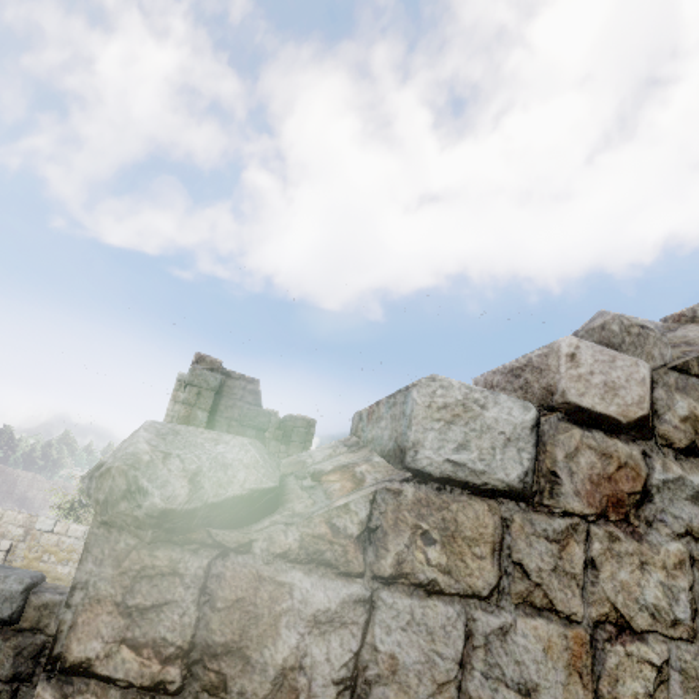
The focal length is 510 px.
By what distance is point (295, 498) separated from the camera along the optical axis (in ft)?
7.60

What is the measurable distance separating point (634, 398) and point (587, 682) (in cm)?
142

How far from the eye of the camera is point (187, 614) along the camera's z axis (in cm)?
184

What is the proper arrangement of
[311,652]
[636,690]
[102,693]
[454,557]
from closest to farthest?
1. [102,693]
2. [311,652]
3. [454,557]
4. [636,690]

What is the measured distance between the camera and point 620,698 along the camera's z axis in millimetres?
2411

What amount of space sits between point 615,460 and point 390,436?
121cm

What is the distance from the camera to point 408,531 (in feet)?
7.36

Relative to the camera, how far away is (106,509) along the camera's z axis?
1810mm

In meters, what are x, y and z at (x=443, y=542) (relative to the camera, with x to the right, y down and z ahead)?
(0.40, 0.87, 2.29)

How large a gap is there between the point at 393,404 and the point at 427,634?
1.04 meters

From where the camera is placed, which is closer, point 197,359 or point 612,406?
point 612,406

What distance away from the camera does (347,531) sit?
2146 mm

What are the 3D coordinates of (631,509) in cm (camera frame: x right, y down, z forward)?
(143, 83, 272)

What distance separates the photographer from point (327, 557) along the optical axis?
82.1 inches

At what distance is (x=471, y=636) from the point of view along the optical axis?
2.23 m

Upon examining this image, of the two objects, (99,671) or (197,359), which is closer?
(99,671)

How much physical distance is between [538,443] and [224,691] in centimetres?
178

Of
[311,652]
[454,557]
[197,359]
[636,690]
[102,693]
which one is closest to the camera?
[102,693]

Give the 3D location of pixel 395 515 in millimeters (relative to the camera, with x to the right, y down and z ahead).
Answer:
(192, 738, 2243)

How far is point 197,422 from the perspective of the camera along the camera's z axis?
1062 cm

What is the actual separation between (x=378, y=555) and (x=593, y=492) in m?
1.22

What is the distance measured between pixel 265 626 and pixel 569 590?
1.45 m

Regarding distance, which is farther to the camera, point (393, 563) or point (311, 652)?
point (393, 563)
